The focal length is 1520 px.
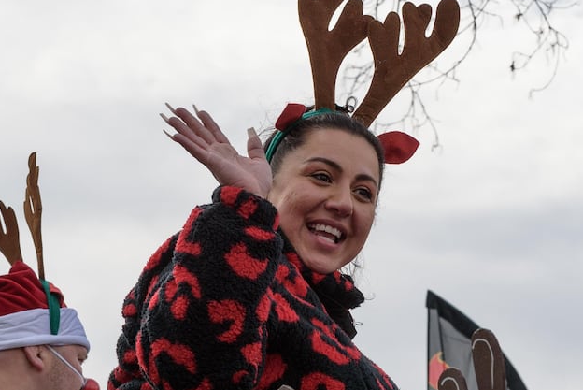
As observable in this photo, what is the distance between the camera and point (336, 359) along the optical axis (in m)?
2.99

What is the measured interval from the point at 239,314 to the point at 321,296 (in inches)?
26.2

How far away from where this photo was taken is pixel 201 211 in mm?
2872

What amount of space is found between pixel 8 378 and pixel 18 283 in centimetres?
36

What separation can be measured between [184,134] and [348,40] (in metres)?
0.91

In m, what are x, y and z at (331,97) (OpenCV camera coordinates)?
(0.10, -0.24, 3.79)

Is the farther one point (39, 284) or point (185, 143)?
point (39, 284)

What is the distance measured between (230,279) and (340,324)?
0.67 metres

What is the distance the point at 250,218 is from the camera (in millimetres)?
2857

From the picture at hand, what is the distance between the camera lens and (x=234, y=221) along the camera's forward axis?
112 inches

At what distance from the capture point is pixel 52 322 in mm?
5162

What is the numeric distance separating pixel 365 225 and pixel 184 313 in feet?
2.71

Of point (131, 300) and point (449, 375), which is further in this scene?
point (131, 300)

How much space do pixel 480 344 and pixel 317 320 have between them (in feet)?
3.63

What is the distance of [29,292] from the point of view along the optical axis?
17.2 feet

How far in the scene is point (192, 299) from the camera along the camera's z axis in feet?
8.96

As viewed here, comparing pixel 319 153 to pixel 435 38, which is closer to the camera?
pixel 319 153

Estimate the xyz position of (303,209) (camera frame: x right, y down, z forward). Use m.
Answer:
(0.03, 0.03, 3.40)

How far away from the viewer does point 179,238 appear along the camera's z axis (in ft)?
9.40

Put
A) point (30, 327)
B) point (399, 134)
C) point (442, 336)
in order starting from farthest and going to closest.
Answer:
point (442, 336), point (30, 327), point (399, 134)

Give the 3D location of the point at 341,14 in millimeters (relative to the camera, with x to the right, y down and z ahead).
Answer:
(125, -454, 3871)

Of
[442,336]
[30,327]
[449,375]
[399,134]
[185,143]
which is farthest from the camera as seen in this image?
[442,336]

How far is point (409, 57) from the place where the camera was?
4.09 metres
